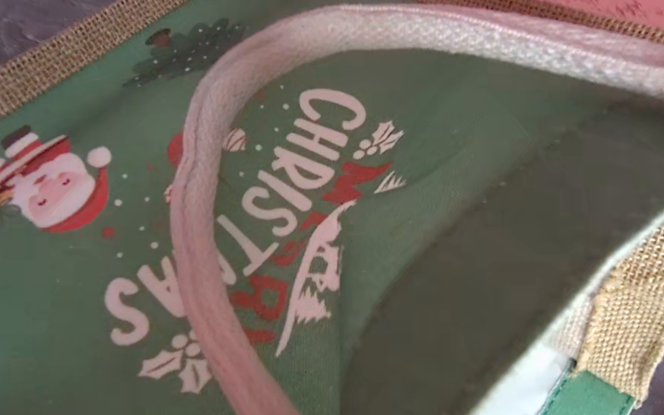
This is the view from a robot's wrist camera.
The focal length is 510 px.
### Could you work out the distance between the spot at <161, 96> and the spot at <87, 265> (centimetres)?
About 8.1 centimetres, straight-line.

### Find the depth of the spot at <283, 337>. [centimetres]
The spot at <283, 337> sits about 14.4 centimetres away.

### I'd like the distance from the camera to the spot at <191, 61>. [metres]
0.243 metres from the camera.

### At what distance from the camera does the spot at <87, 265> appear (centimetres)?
Its depth is about 18.3 centimetres.

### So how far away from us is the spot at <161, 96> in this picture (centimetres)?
About 23.0 centimetres.

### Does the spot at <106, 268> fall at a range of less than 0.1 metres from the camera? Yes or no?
No

